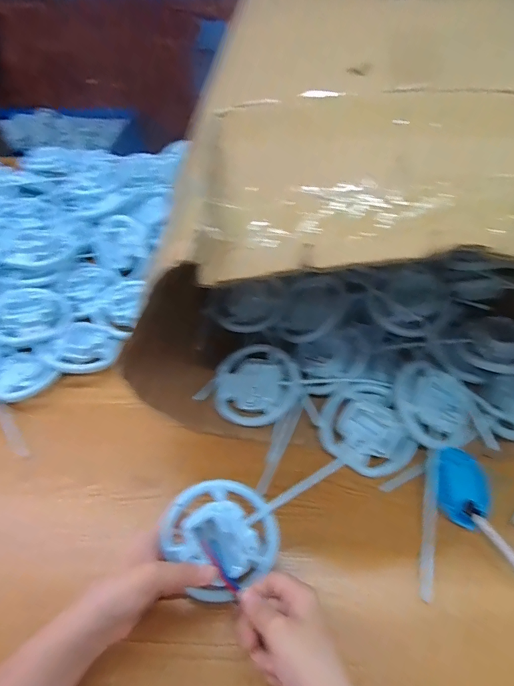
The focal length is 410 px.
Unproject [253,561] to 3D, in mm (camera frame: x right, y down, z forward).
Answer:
(-3, 194, 355)

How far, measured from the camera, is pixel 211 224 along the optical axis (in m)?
0.29

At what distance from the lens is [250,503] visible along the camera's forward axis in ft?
1.20

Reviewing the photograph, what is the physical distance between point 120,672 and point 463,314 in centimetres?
51.3

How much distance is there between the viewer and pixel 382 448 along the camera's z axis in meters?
0.44

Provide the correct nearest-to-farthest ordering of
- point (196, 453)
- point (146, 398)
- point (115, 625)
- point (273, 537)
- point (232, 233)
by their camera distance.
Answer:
1. point (232, 233)
2. point (115, 625)
3. point (273, 537)
4. point (146, 398)
5. point (196, 453)

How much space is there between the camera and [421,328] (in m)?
0.50

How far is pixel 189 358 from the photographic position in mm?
512

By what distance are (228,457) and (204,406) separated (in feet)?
0.22

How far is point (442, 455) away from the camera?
0.43 meters

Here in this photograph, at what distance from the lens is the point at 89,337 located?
22.17 inches

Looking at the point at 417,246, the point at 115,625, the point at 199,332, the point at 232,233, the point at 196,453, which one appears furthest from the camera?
the point at 199,332

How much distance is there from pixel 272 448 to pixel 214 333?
0.576 feet

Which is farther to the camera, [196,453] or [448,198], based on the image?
[196,453]

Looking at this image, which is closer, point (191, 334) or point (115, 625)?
point (115, 625)

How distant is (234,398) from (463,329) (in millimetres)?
295

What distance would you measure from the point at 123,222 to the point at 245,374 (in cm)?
35.2

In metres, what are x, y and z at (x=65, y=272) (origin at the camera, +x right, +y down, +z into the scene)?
(-0.284, -0.103, 0.632)

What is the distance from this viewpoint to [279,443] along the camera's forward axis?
464 millimetres

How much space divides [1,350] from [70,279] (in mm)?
140

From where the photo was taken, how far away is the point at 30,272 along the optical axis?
605mm

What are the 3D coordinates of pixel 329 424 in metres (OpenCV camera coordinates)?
(0.084, 0.093, 0.458)

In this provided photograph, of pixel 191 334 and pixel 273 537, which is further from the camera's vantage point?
pixel 191 334
